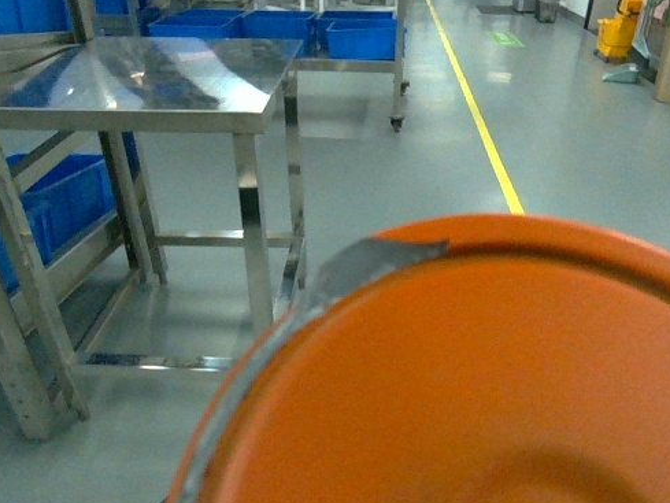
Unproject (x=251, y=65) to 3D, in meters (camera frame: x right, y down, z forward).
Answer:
(-0.183, -0.411, 1.207)

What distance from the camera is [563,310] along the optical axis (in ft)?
0.351

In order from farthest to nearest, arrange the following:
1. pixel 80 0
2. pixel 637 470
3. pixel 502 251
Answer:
pixel 80 0 → pixel 502 251 → pixel 637 470

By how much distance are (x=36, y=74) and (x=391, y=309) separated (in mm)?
1253

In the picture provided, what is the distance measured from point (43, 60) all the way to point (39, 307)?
0.542m

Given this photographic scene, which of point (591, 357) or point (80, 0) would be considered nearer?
point (591, 357)

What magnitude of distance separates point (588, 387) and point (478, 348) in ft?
0.067

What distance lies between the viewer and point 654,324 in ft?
0.338

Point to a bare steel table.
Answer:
(129, 82)

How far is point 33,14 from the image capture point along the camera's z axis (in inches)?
52.27

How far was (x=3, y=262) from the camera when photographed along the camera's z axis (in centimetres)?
128.3

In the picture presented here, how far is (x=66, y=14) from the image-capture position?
4.784 ft

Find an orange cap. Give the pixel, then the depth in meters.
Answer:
(525, 418), 0.098 meters

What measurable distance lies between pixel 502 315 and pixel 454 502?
0.036m

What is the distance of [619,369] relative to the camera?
100 mm

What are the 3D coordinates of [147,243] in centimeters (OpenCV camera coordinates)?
(-59.2, -2.7, 176.6)

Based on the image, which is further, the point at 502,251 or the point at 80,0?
the point at 80,0

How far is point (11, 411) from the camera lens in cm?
141.4

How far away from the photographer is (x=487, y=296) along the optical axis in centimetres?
11.0
